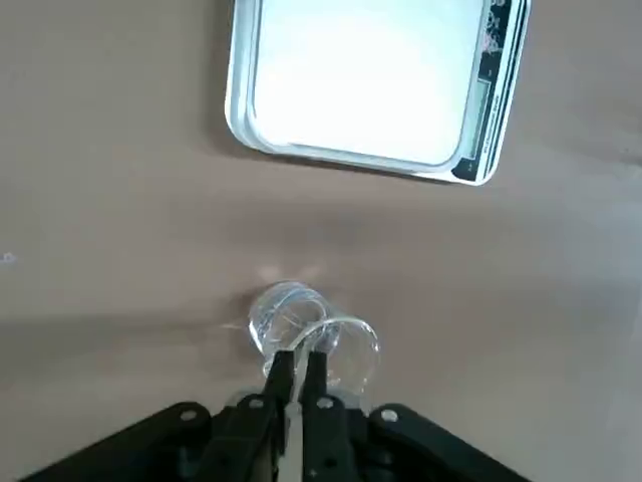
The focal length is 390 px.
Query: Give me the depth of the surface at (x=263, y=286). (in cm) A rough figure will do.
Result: 25
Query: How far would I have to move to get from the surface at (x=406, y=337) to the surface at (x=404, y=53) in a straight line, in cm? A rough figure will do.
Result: 21
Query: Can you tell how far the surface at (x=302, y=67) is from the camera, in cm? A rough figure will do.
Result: 20
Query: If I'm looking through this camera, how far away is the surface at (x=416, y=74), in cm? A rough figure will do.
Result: 23
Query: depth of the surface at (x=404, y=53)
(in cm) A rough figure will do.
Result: 22
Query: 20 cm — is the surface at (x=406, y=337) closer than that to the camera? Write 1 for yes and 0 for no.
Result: 0
